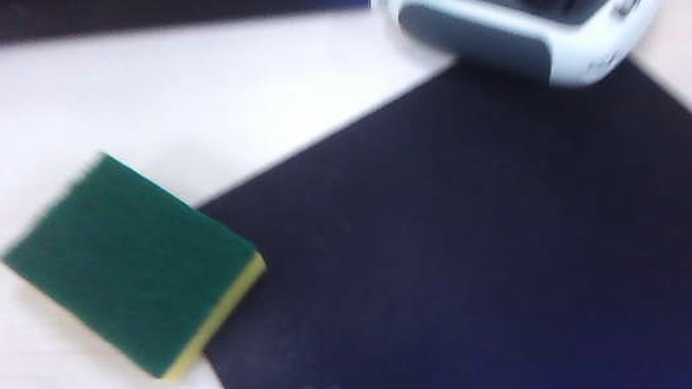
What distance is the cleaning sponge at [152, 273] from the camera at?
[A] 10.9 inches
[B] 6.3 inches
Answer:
A
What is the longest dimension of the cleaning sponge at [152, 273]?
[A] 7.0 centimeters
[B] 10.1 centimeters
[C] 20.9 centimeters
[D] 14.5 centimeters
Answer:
B
